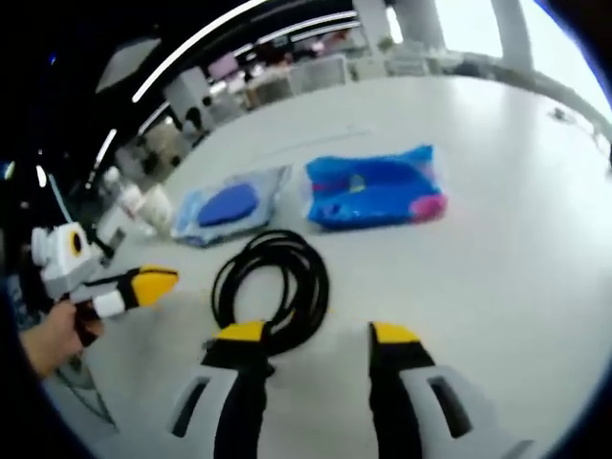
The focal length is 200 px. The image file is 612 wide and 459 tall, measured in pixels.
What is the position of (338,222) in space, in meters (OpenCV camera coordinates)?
(0.022, -0.010, 0.181)

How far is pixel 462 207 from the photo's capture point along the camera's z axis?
156mm

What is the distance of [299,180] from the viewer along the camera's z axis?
0.870ft

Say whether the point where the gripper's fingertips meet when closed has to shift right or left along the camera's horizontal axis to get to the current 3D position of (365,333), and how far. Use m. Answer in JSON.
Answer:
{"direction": "right", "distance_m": 0.023}

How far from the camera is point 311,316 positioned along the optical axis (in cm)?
13.4

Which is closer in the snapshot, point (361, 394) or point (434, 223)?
point (361, 394)

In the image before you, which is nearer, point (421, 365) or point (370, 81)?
point (421, 365)

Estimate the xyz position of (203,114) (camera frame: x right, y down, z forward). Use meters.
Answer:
(-1.567, -1.686, 2.200)

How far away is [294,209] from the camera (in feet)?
0.746

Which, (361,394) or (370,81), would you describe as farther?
(370,81)

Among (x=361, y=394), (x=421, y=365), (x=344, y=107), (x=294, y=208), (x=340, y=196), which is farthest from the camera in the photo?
(x=344, y=107)

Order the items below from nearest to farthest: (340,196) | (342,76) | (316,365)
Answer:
(316,365) → (340,196) → (342,76)

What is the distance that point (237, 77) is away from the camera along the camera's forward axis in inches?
93.25

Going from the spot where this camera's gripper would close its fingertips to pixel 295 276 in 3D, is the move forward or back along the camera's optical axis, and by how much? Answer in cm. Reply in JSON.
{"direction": "forward", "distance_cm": 3.6}

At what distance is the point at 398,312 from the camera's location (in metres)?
0.123

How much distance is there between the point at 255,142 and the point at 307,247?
381mm

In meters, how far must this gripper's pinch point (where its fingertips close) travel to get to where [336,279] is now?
0.035

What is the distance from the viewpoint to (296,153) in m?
0.324

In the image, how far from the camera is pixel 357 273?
0.503 feet

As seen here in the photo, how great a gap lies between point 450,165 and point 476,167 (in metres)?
0.036

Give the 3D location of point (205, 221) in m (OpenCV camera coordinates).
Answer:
(-0.154, -0.017, 0.258)

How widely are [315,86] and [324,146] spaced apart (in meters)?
1.398

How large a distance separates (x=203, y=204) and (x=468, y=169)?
1.265 feet

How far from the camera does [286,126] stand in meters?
0.454

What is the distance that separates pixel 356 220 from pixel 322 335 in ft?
0.326

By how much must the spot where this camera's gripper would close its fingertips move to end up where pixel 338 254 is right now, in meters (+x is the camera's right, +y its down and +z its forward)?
(0.010, -0.037, 0.042)

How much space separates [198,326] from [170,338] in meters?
0.050
